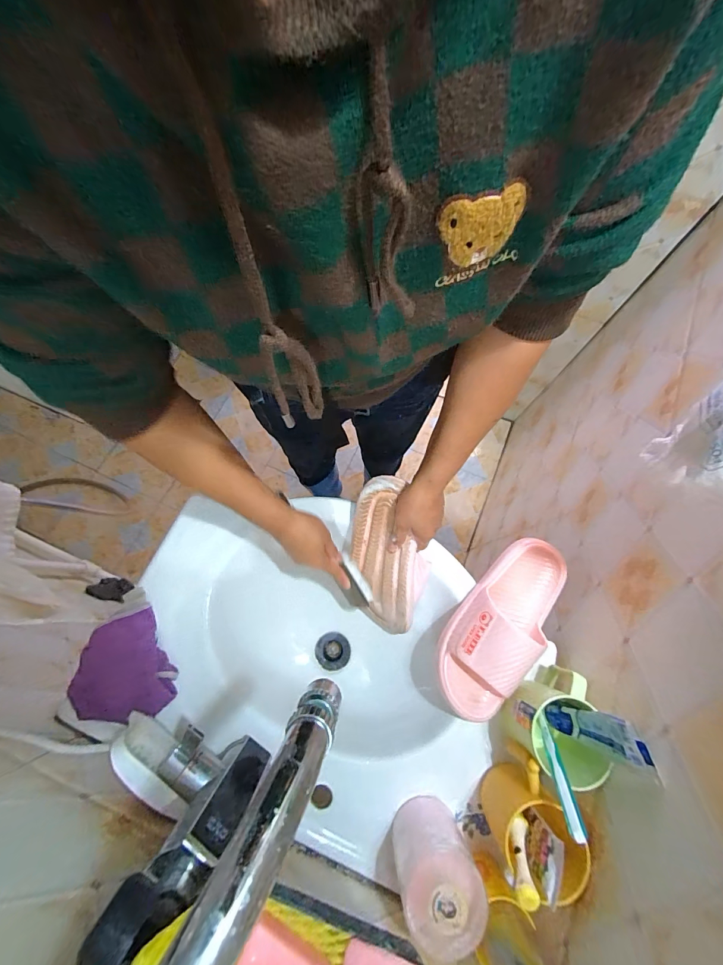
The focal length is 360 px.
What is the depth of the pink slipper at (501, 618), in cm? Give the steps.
Edges: (559, 552), (446, 702)
Actual size parallel to the image plane ≈ 25.2 cm
Size in the image = √((559 − 446)² + (702 − 552)²) = 188 px
Distance = focal length × actual size ÷ size in the image = 360 × 25.2 ÷ 188 = 48.3 cm
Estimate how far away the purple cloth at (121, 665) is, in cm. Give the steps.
Edges: (125, 615), (124, 724)
Actual size parallel to the image plane ≈ 14.3 cm
Size in the image = √((125 − 124)² + (724 − 615)²) = 109 px
Distance = focal length × actual size ÷ size in the image = 360 × 14.3 ÷ 109 = 47.2 cm
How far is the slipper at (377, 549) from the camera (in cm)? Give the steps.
Edges: (367, 482), (408, 630)
Actual size parallel to the image plane ≈ 23.9 cm
Size in the image = √((408 − 367)² + (630 − 482)²) = 154 px
Distance = focal length × actual size ÷ size in the image = 360 × 23.9 ÷ 154 = 55.9 cm
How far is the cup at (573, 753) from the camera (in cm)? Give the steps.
Edges: (517, 687), (610, 774)
Actual size parallel to the image plane ≈ 15.3 cm
Size in the image = √((610 − 517)² + (774 − 687)²) = 127 px
Distance = focal length × actual size ÷ size in the image = 360 × 15.3 ÷ 127 = 43.4 cm
